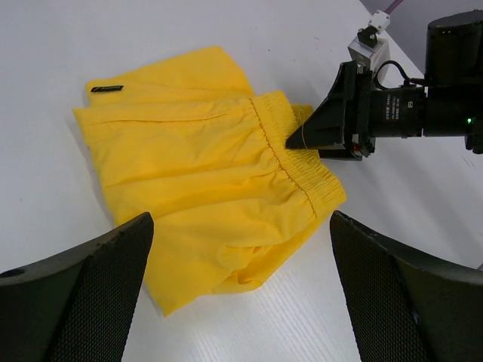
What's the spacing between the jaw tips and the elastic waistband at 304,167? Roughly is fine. That's about 27 cm.
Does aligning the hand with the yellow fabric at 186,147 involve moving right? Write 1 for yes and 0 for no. 0
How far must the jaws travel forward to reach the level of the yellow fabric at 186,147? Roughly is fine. Approximately 20 cm.
